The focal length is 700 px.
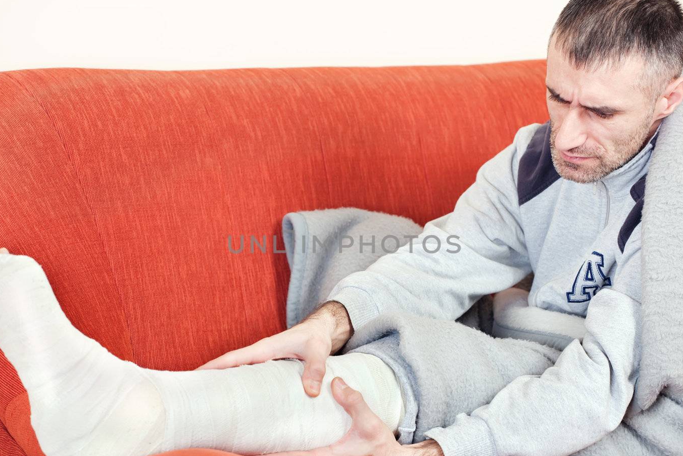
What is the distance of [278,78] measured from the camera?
1367mm

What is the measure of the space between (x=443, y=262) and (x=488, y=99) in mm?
519

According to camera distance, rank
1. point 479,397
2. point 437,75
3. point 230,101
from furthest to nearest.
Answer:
point 437,75 > point 230,101 > point 479,397

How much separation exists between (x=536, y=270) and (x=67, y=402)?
0.90 m

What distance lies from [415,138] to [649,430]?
74 cm

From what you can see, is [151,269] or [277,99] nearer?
[151,269]

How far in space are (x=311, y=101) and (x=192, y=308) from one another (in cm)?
47

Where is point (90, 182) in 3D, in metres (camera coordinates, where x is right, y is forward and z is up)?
(-0.39, 1.09, 0.07)

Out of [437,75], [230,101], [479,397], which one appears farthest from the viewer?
[437,75]

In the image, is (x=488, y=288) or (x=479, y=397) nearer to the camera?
(x=479, y=397)

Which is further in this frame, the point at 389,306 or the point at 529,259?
the point at 529,259

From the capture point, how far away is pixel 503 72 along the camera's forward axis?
1.70 m

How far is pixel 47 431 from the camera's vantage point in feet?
2.51

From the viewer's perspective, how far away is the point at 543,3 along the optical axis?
2032 mm

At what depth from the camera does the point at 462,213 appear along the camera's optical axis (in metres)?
1.35

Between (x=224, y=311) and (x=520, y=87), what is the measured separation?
0.93 m

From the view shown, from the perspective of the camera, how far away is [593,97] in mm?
1069

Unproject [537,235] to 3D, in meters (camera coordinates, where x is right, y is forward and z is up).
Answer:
(0.37, 1.33, -0.02)

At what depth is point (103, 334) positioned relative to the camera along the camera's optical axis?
3.41 feet

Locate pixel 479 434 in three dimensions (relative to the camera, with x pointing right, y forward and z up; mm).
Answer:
(191, 956, -284)

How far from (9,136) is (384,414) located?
0.67 metres

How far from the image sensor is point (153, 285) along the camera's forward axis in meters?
1.12

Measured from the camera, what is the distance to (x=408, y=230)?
53.9 inches
